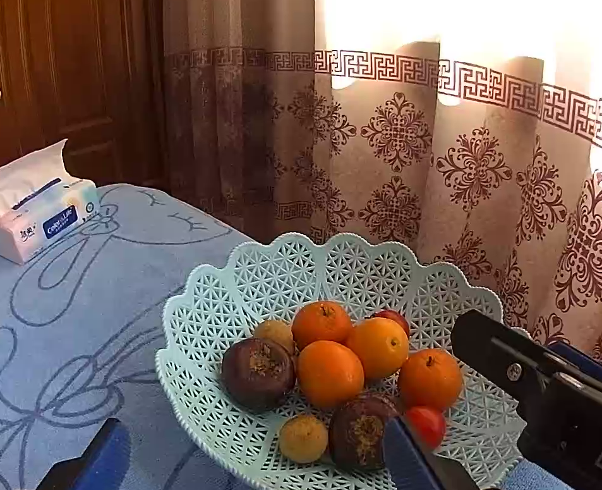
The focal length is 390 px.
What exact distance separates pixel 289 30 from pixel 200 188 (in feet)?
1.606

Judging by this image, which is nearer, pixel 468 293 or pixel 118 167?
pixel 468 293

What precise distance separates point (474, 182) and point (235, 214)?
682 mm

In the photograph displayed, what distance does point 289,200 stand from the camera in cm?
103.7

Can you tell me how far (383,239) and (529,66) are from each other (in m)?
0.455

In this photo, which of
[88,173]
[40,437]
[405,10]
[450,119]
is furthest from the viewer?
[88,173]

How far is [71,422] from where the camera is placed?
0.609ft

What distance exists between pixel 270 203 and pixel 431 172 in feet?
2.009

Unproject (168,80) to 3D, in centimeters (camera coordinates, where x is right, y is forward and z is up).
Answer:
(-36.8, 102.8, 49.9)

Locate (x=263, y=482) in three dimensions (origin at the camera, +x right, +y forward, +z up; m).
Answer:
(-0.012, 0.123, -0.087)

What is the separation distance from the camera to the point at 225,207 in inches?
40.70

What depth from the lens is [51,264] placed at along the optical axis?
1.096 feet

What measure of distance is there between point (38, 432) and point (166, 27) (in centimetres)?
111.6

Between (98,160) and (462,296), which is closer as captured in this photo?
(462,296)

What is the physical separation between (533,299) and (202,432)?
460mm

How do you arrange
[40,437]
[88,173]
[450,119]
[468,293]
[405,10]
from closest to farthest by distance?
[40,437] < [468,293] < [450,119] < [405,10] < [88,173]

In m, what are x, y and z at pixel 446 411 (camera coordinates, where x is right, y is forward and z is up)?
(0.093, 0.212, -0.097)

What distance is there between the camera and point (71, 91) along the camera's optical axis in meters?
1.061

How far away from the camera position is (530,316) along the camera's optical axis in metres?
0.445

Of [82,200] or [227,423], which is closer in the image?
[227,423]

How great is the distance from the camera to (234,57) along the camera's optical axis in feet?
2.831

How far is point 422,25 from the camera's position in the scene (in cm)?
56.9

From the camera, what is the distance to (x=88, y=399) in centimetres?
20.3
